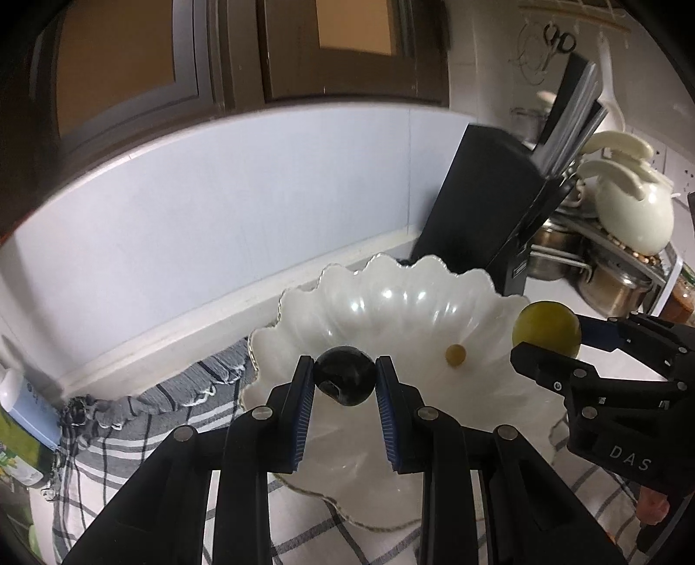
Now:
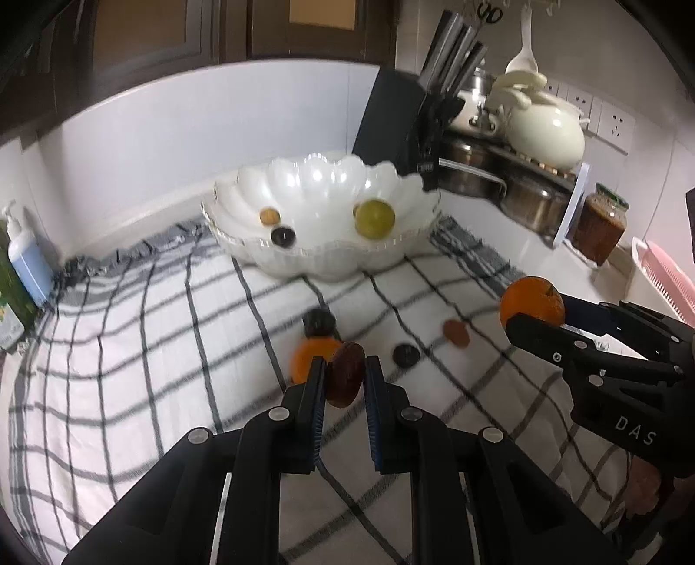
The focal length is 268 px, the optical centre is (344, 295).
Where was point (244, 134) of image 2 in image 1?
[276, 227]
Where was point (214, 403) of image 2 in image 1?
out of view
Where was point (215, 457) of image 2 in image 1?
on the gripper
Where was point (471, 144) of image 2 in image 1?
[554, 220]
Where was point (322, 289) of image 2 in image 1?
hidden
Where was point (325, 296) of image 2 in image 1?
hidden
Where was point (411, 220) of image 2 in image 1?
hidden
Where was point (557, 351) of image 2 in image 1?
on the gripper
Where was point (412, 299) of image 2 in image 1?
hidden
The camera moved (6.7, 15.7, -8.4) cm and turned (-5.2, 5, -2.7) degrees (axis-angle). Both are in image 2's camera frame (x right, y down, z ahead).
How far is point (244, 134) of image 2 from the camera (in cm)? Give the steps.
Match in image 1: (276, 227)
Lens distortion: too large to triangulate
Estimated depth ≈ 36.0 cm
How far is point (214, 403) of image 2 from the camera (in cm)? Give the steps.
Match in image 1: out of view, so can't triangulate
Estimated depth ≈ 17.5 cm
